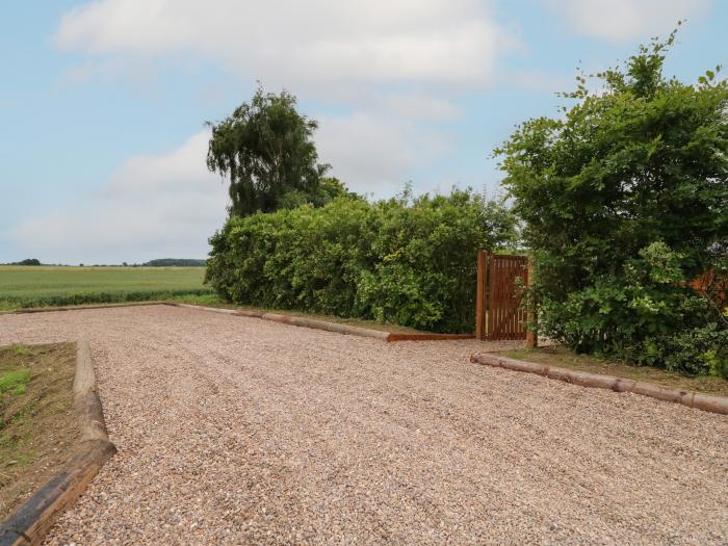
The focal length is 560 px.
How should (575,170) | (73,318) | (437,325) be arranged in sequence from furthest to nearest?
(73,318)
(437,325)
(575,170)

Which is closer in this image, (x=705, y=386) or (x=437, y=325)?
(x=705, y=386)

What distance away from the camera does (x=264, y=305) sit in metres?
16.1

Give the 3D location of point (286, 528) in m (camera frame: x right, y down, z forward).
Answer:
(-0.42, 1.40, 3.06)

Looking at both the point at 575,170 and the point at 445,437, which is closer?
the point at 445,437

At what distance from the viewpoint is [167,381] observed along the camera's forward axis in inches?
256

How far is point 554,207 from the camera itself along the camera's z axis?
7.64 meters

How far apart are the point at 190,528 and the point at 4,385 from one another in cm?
531

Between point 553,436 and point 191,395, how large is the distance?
3.55m

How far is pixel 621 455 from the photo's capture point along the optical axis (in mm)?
4352

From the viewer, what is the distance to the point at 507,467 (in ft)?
12.9

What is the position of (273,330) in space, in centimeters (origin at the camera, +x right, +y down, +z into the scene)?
(-184, 116, 1132)

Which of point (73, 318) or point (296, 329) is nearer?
point (296, 329)

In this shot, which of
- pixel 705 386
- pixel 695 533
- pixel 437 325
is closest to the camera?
pixel 695 533

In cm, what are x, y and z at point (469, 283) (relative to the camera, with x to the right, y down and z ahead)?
(199, 20, 1057)

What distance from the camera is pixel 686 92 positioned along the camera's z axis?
6.81 metres

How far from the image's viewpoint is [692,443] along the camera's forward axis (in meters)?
4.70

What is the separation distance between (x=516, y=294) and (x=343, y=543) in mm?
7153

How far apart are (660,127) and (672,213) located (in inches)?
43.1

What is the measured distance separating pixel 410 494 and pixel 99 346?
739cm

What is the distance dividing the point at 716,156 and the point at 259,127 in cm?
2692

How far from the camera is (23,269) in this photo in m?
46.4

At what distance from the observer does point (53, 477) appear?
3682 mm
